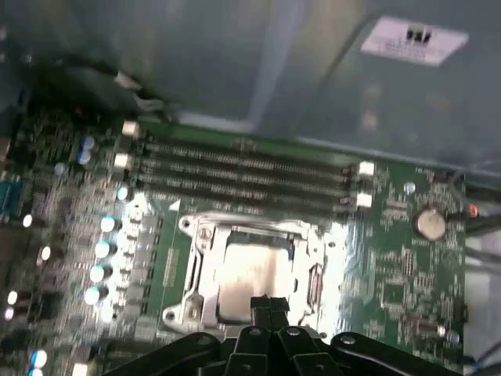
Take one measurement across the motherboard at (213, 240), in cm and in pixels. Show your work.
Physical size: about 28.8 cm
Edge pixels: (23, 240), (464, 240)
Size in pixels = 464 - 23 = 441 px
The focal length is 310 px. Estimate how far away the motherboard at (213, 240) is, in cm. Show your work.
Distance from the camera = focal length * physical size / size in pixels = 310 * 28.8 / 441 = 20.2 cm
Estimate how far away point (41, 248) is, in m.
0.185
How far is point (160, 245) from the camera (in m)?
0.193
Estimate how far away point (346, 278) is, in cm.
20.2
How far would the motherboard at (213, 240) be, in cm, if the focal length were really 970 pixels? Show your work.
Distance from the camera = focal length * physical size / size in pixels = 970 * 28.8 / 441 = 63.3 cm
